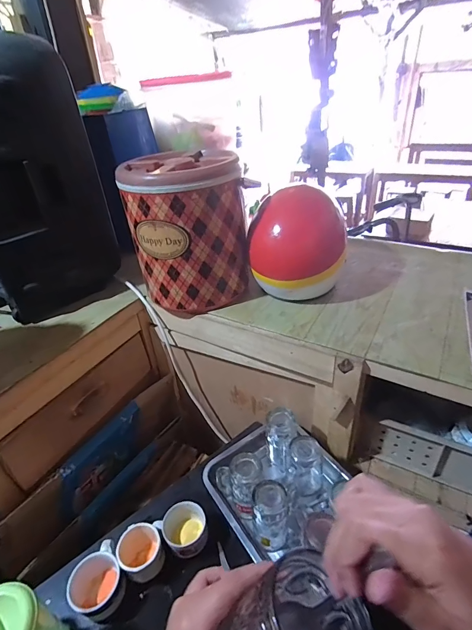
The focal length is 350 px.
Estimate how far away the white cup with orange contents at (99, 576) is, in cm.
62.6
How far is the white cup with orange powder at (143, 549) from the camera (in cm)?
65.6
